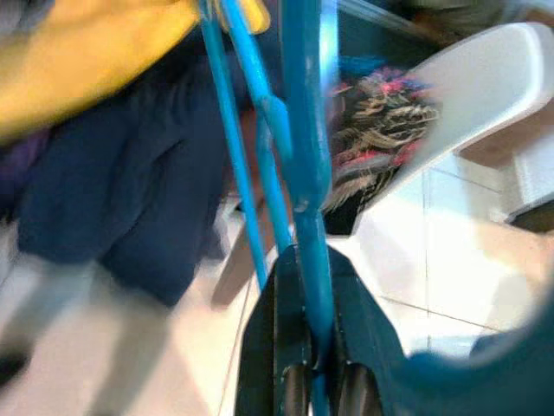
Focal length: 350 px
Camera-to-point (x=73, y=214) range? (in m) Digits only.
0.244
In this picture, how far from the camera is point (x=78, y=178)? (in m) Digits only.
0.238
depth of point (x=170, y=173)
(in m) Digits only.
0.245
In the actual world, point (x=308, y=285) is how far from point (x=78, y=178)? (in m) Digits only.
0.221
